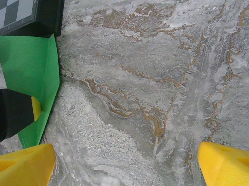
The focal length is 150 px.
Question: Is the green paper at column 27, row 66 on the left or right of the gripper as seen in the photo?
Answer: Left.

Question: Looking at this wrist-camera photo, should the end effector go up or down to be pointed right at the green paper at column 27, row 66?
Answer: I'd say up.

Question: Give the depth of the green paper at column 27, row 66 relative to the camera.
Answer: 9.0 inches, roughly.

